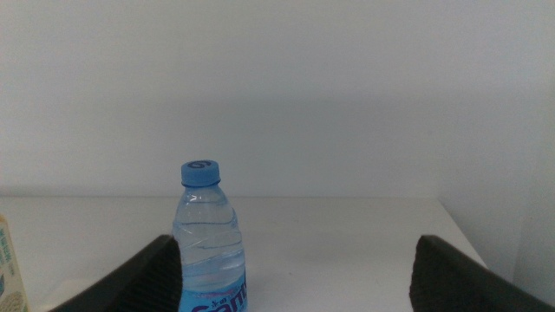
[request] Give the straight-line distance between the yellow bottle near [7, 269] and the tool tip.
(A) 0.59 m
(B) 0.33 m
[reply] B
